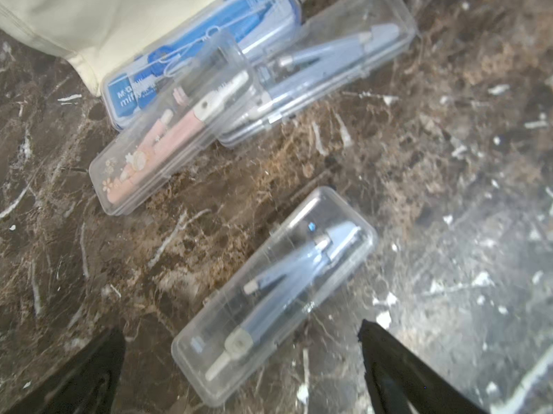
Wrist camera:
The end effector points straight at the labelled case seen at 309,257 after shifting 3.8cm to the right and 0.1cm up.
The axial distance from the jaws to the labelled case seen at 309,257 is 4.6cm.
